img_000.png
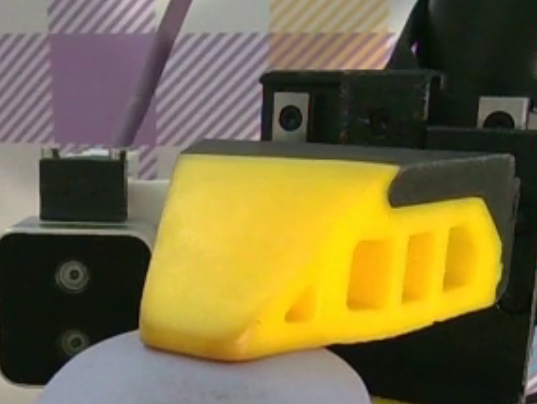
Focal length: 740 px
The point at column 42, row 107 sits 60.2 centimeters from the camera.
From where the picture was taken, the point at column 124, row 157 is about 18.4 centimeters away.
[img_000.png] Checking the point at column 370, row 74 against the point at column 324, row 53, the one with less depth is the point at column 370, row 74.
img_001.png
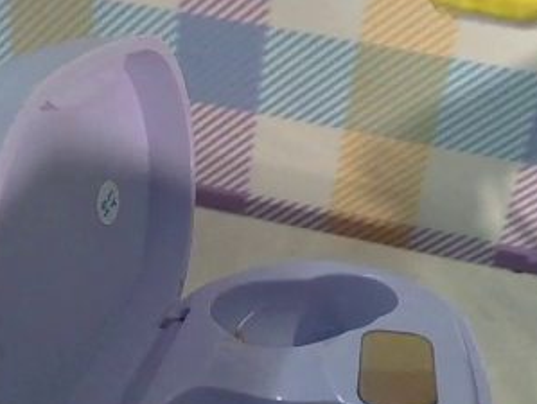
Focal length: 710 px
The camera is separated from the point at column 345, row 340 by 8.3 centimeters.
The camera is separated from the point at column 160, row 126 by 9.5 centimeters.
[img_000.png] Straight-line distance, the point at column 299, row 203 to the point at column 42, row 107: 54.3 centimeters.
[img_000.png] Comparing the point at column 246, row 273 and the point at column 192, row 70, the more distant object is the point at column 192, row 70.
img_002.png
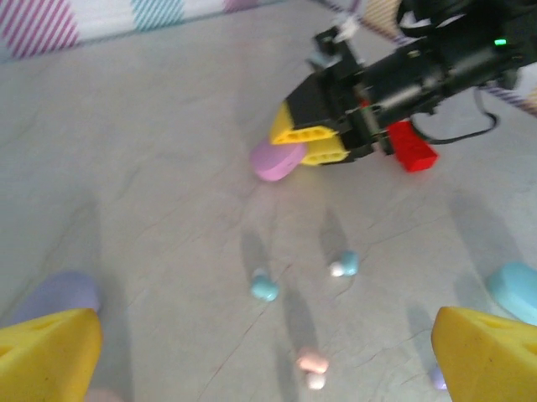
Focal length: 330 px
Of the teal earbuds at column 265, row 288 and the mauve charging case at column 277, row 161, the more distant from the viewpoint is the mauve charging case.
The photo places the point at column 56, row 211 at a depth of 28.2 centimeters.
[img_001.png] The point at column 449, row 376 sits 7.7 centimeters from the camera.
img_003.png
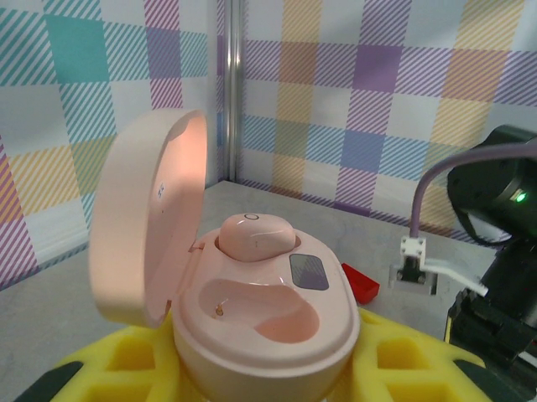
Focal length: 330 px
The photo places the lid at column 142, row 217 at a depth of 6.2 centimeters.
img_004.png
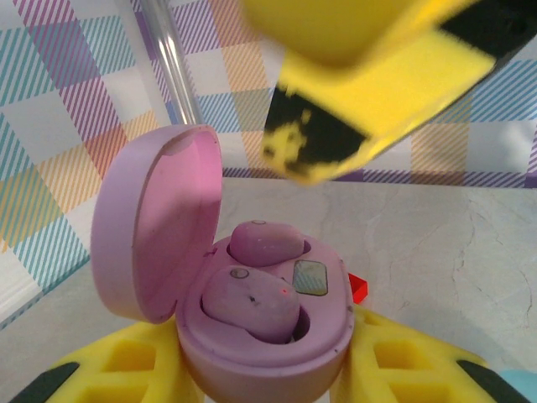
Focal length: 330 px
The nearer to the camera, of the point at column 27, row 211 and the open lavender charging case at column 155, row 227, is the open lavender charging case at column 155, row 227.
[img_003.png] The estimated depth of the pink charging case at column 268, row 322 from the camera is 7.5 centimeters.
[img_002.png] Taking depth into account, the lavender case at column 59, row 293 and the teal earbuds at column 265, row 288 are 13.9 centimeters apart.
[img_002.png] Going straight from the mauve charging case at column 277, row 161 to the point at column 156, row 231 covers 12.9 centimeters.
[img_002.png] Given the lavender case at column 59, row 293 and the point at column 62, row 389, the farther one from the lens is the lavender case at column 59, row 293.
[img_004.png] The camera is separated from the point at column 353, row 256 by 42.5 centimeters.
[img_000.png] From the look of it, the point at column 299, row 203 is 9.9 centimeters from the camera.
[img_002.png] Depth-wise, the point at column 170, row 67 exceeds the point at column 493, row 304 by 16.9 centimeters.
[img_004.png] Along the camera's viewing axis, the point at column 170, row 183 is 8.3 centimeters out.
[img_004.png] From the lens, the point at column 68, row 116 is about 53.0 centimeters away.
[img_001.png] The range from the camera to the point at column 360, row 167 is 71.1 centimeters.
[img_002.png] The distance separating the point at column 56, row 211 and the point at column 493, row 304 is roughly 38.3 centimeters.
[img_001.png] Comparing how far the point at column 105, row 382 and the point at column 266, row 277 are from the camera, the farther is the point at column 266, row 277.
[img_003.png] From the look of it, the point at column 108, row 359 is 6.7 centimeters from the camera.
